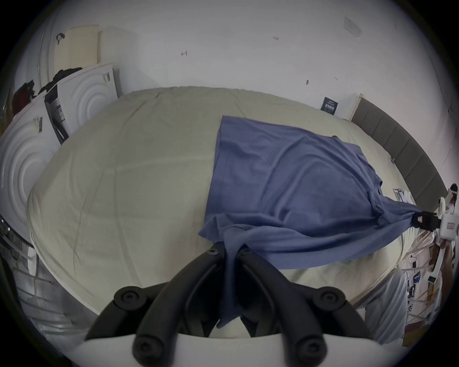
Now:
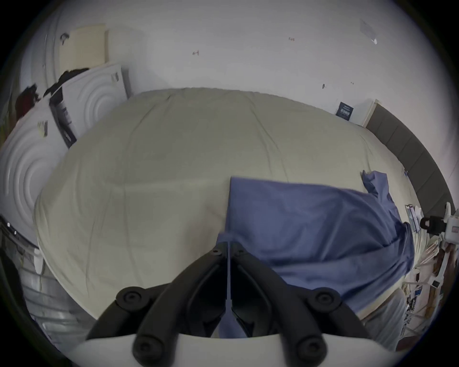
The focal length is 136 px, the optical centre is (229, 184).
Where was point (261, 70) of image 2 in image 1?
[246, 69]
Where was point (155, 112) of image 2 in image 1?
[145, 107]
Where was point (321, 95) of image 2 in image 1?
[305, 91]
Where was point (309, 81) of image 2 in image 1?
[292, 78]
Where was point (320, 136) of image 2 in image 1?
[302, 125]
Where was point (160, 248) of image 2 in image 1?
[147, 215]
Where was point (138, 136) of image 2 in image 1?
[129, 126]
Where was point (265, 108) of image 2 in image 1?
[249, 102]
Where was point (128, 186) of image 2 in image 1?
[120, 166]
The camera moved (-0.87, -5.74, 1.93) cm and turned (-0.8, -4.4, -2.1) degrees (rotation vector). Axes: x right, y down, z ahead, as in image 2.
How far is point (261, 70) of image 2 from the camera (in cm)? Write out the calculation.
Same point in image 1: (246, 69)
Lens distortion: too large to triangulate
Depth by eye: about 71.0 cm
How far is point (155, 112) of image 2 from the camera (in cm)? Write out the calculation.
Same point in image 1: (145, 107)
Lens distortion: too large to triangulate
Depth by eye: about 48.4 cm
